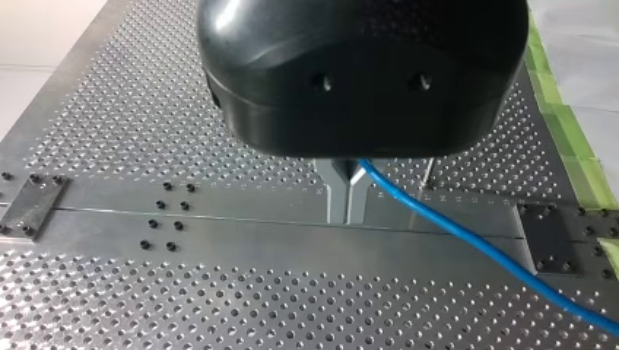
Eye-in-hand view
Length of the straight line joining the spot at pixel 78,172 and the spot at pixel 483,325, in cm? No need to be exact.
53 centimetres
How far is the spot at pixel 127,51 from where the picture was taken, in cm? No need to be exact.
78 centimetres
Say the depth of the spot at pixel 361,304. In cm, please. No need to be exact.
48 centimetres
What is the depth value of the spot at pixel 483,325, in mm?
462 millimetres
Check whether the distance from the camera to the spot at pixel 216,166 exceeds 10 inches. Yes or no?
yes
